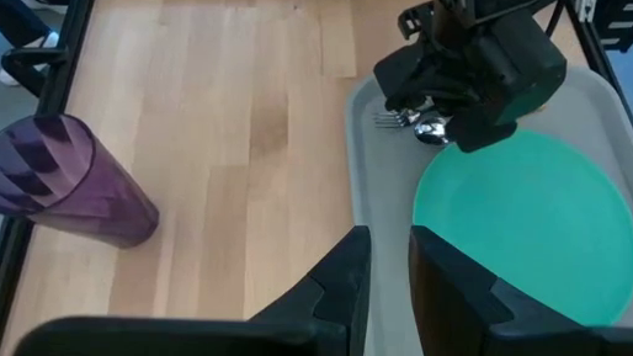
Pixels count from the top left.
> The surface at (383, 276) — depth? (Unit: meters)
0.436 m or so.
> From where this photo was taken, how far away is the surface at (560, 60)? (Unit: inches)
10.7 in or so.
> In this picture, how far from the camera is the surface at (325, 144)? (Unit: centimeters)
51.0 cm or so.
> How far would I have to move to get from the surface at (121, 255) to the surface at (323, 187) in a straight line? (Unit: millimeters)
Around 241 mm, point to point.
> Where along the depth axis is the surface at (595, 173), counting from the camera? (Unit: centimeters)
Estimated at 45.1 cm.
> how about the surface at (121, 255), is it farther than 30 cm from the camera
yes
